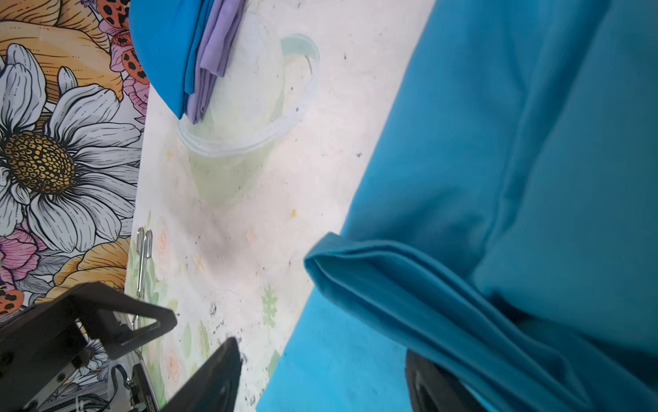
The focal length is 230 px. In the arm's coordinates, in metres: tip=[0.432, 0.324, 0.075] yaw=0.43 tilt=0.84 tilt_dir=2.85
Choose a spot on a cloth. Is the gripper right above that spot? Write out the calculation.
Cloth: pixel (224, 18)
Going straight down, the gripper lands at: (383, 309)
Offset right in the picture ≈ -0.154 m
Offset up in the picture ≈ 0.244 m
Picture right, in the arm's axes = (cos(yaw), sin(yaw)) = (cos(0.43), sin(0.43)) = (0.909, 0.417)
Picture up, in the arm's axes = (-sin(yaw), cos(yaw)) = (-0.417, 0.909)
Move = offset right × picture right + offset up × picture up = -0.154 × (0.909, 0.417) + 0.244 × (-0.417, 0.909) = (-0.242, 0.158) m
Target = tip + move = (0.432, 0.324) + (-0.242, 0.158) = (0.190, 0.482) m
Distance to move = √((-0.242)² + 0.158²) = 0.289 m
Lined up (within 0.02 m)? 0.289 ≥ 0.02, so no
